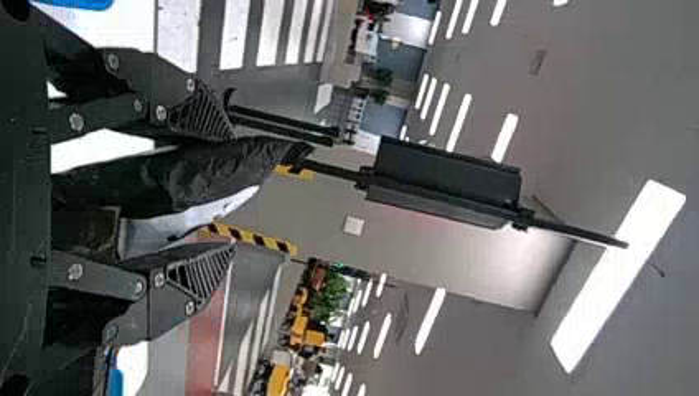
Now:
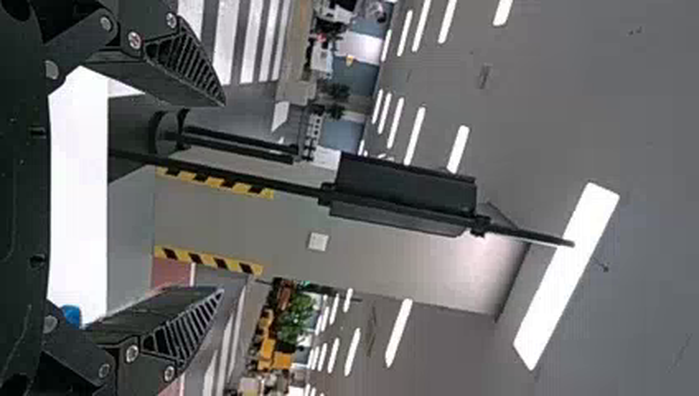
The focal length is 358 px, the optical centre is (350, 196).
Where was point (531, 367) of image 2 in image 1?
[569, 369]
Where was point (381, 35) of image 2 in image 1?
[430, 16]
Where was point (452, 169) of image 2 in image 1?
[496, 158]
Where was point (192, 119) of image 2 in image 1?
[236, 99]
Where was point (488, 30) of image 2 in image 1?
[546, 12]
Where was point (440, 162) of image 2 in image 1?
[484, 151]
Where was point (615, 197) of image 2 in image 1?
[681, 198]
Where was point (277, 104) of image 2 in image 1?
[321, 86]
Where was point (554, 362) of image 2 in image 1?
[595, 367]
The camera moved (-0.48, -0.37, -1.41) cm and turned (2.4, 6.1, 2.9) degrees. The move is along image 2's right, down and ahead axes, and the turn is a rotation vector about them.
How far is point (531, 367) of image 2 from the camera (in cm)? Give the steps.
Same point in image 1: (569, 369)
Lens distortion: small
With the camera's turn undone = (569, 369) rotated by (-2.4, -6.1, -2.9) degrees = (532, 367)
Disparity in x = 532 - 531 = 1 px, too small to triangulate
Estimated depth ≈ 227.1 cm
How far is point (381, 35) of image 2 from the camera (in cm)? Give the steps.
Same point in image 1: (430, 16)
Lens distortion: small
With the camera's turn undone = (430, 16) rotated by (-2.4, -6.1, -2.9) degrees = (381, 34)
Disparity in y = 34 - 35 = -1 px, too small to triangulate
Estimated depth ≈ 1058.9 cm
